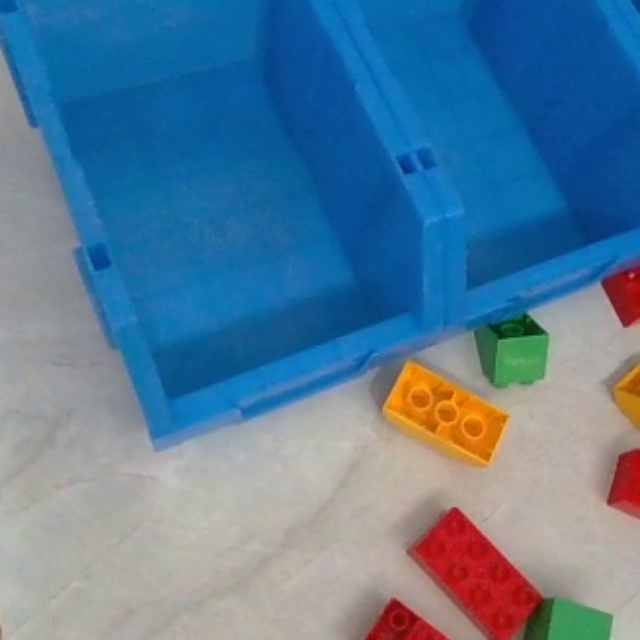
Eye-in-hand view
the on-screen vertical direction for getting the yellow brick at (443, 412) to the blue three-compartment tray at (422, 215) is up
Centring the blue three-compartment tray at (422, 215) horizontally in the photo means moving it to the left.
